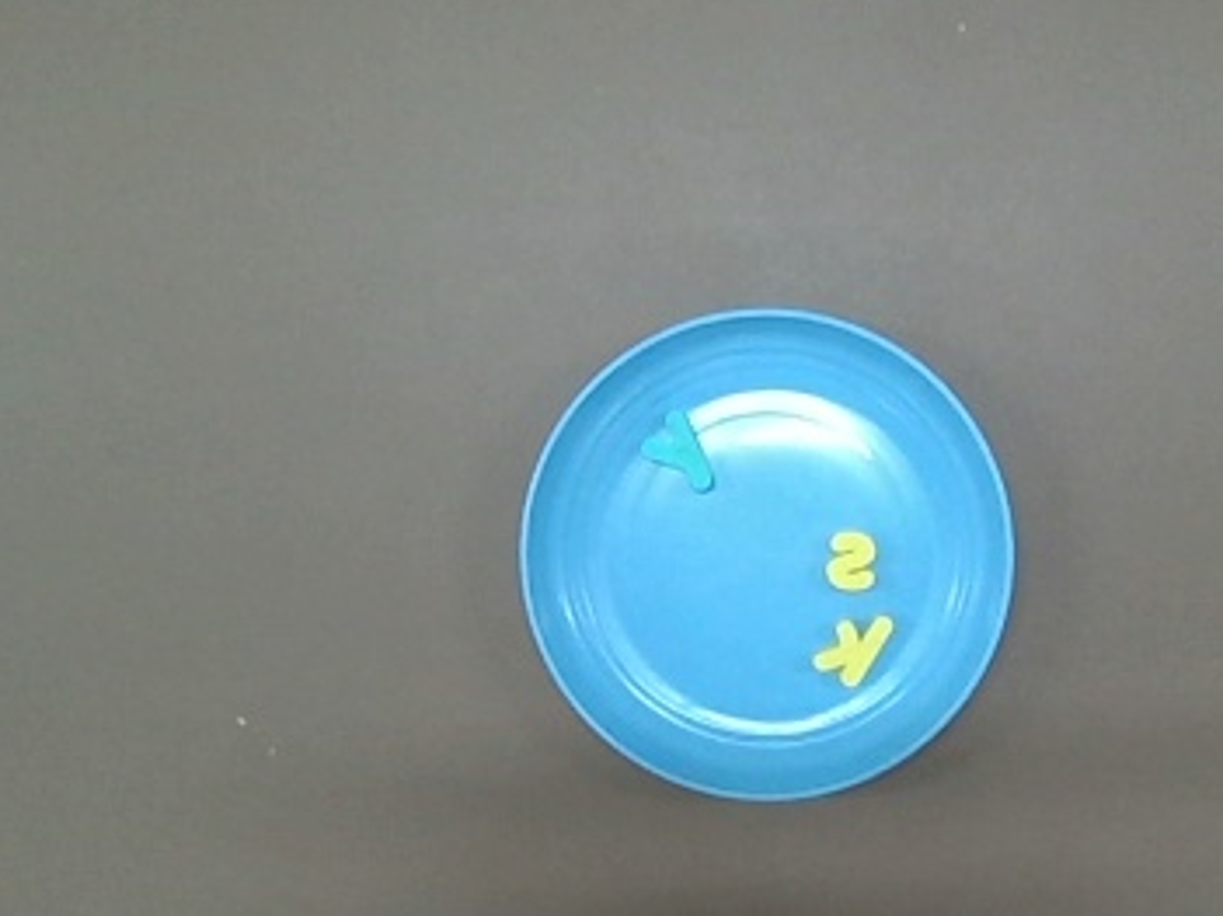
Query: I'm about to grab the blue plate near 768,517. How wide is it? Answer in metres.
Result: around 0.197 m
